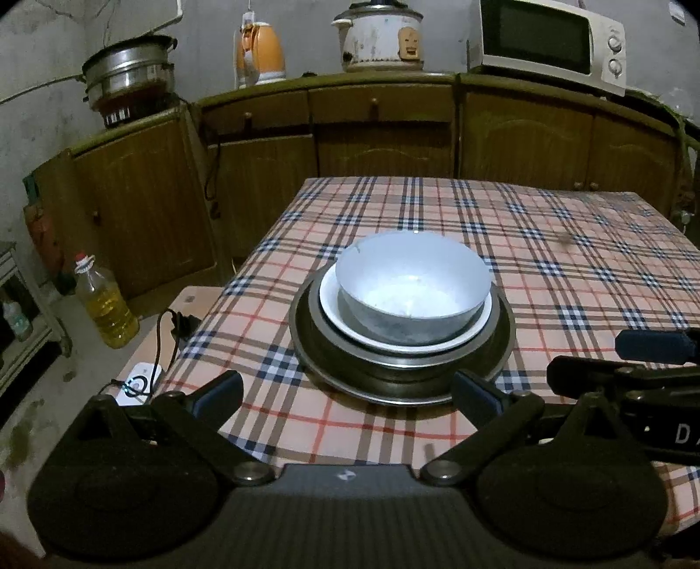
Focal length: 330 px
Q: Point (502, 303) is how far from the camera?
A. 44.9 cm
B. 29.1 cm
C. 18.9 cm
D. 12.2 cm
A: B.
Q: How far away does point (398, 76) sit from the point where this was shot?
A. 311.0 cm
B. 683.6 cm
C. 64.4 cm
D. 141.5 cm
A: C.
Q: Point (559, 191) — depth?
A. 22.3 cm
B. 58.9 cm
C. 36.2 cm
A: B.
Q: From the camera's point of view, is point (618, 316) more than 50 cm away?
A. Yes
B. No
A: B.
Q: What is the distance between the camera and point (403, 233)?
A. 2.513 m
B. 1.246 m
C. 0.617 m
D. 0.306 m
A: D.
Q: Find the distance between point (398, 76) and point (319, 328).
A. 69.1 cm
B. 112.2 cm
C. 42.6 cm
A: A.
